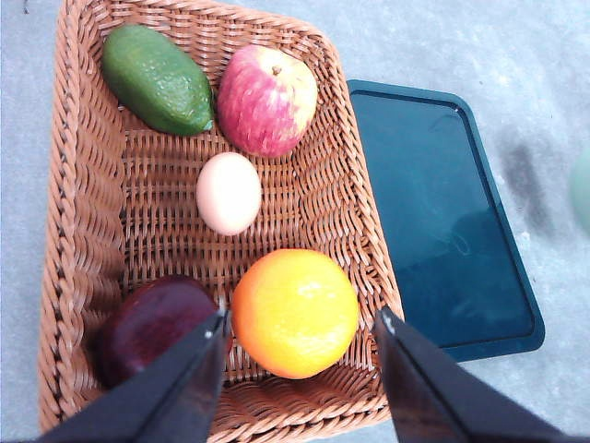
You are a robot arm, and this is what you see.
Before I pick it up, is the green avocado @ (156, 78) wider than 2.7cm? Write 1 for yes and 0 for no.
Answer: 1
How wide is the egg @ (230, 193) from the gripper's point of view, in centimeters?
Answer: Around 4.3cm, I'd say.
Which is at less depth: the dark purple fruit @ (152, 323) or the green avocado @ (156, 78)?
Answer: The nearer one is the dark purple fruit.
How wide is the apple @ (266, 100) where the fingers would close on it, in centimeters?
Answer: Close to 6.7cm.
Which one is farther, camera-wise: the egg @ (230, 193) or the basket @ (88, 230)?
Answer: That would be the egg.
